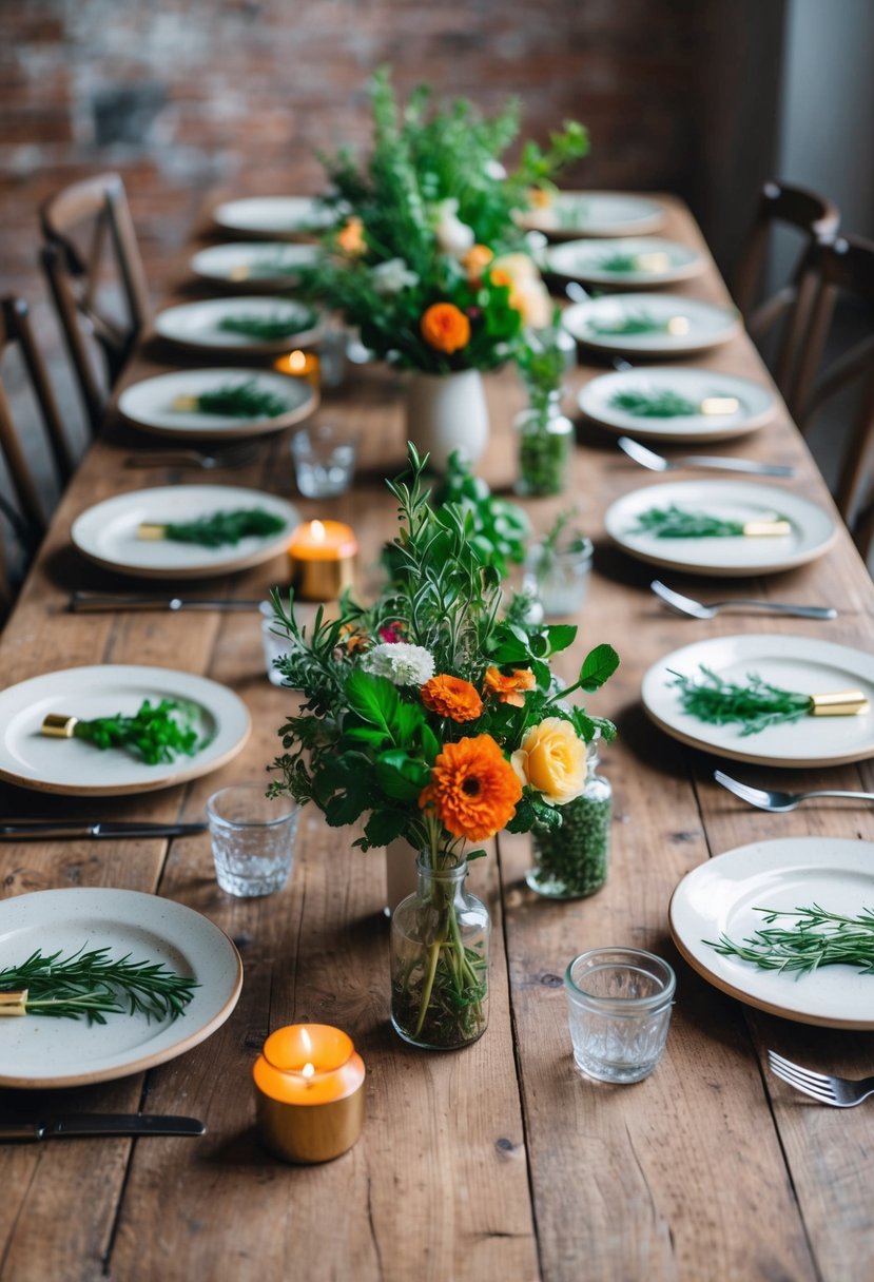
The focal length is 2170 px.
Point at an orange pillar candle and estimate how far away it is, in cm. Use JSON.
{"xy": [309, 1092], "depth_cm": 131.9}
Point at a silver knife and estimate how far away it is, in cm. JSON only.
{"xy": [150, 603], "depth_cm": 194.8}
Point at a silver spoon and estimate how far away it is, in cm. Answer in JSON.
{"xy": [741, 603], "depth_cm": 193.3}
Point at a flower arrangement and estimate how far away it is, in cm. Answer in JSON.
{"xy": [435, 729], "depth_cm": 137.0}
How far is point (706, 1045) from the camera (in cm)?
141.9
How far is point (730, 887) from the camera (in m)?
1.515
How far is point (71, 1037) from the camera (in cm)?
139.6
